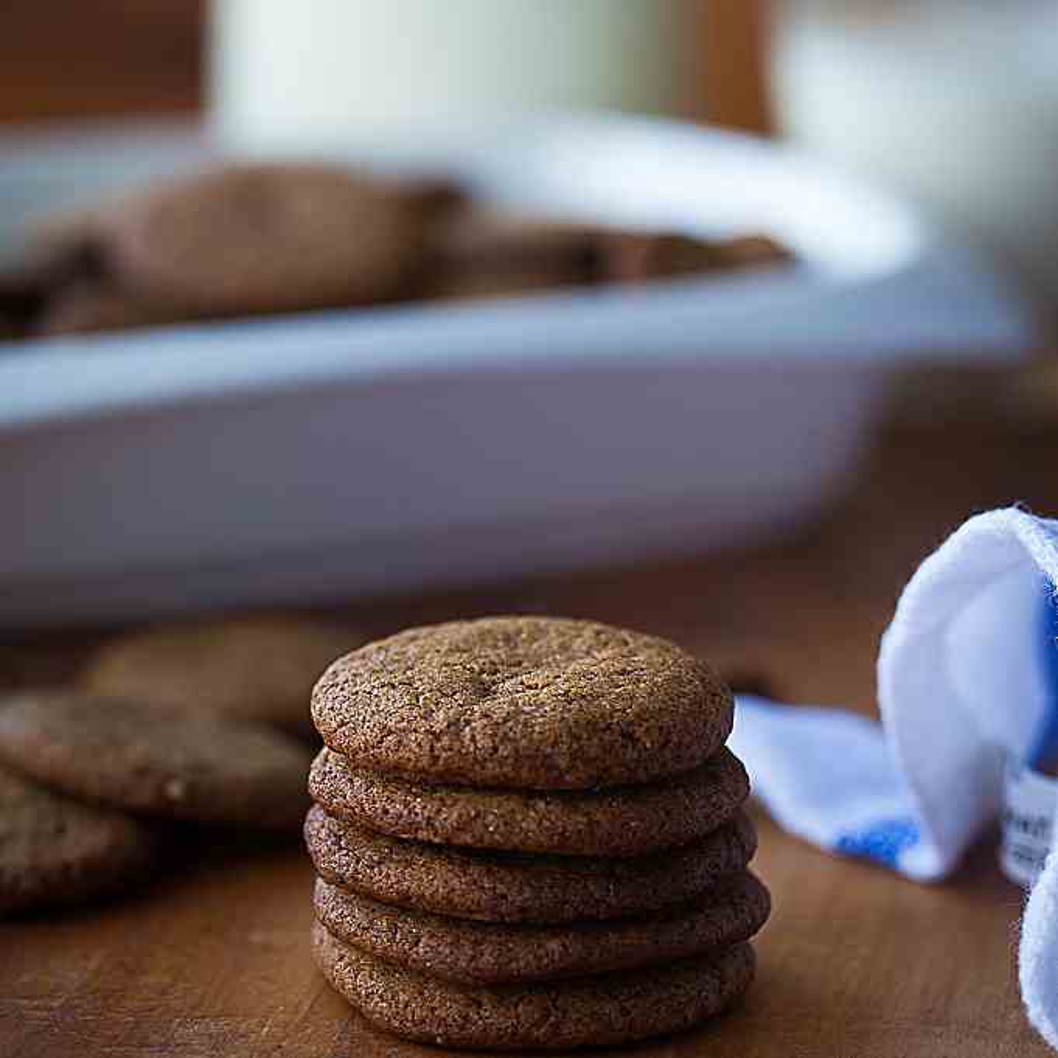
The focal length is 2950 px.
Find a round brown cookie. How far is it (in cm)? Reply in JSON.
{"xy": [519, 873], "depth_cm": 42.8}
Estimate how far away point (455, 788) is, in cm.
42.8
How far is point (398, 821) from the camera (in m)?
0.427
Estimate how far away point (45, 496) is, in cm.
62.3
